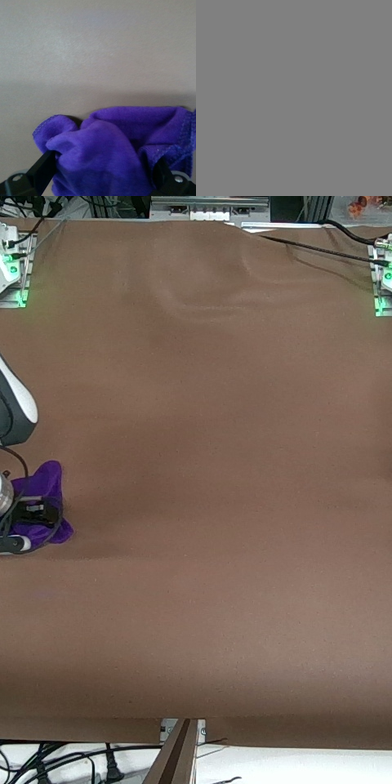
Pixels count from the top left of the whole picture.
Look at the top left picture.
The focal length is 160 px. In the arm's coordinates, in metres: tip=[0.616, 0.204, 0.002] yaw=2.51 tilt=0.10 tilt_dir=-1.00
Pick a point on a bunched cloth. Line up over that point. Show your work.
Bunched cloth: pixel (119, 132)
Where the gripper would land: (104, 154)
Error right in the image ~ 0.016 m
Error up in the image ~ 0.030 m
Image right, in the arm's axes = (cos(yaw), sin(yaw)) = (cos(2.51), sin(2.51)) = (-0.807, 0.590)
Image up, in the arm's axes = (-sin(yaw), cos(yaw)) = (-0.590, -0.807)
Move = error right * image right + error up * image up = 0.016 * (-0.807, 0.590) + 0.030 * (-0.590, -0.807) = (-0.031, -0.015) m
Target = tip + move = (0.616, 0.204) + (-0.031, -0.015) = (0.585, 0.189) m
Distance to move = sqrt((-0.031)**2 + (-0.015)**2) = 0.034 m
Lined up already (within 0.02 m)? 0.034 >= 0.02, so no
